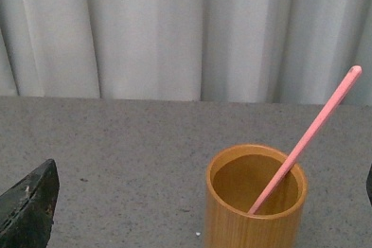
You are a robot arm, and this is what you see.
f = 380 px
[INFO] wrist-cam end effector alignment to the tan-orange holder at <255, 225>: 2.1 inches right and 6.4 inches down
